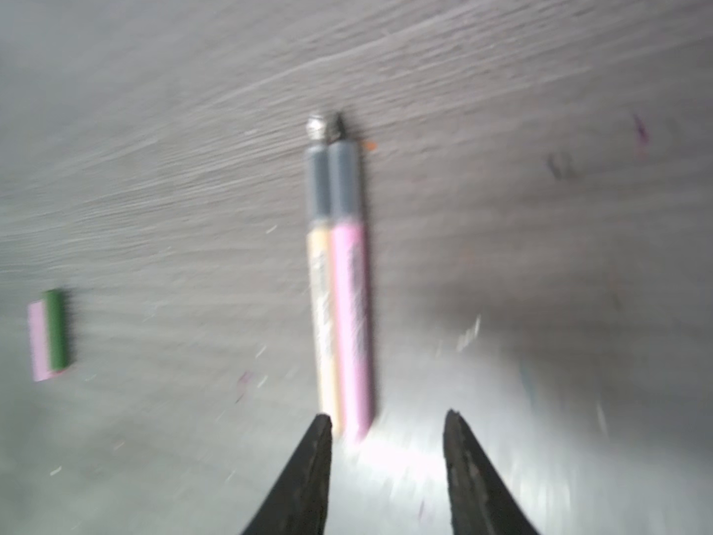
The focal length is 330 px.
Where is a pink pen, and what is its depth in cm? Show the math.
Position in the image: (350, 273)
Edge pixels: (343, 136), (358, 441)
Apparent size = √((358 - 343)² + (441 - 136)²) = 305 px
True size ≈ 11.3 cm
Distance = focal length × true size / apparent size = 330 × 11.3 / 305 = 12.2 cm
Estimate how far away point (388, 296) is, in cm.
13.3
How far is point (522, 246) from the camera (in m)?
0.11
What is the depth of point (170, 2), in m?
0.19
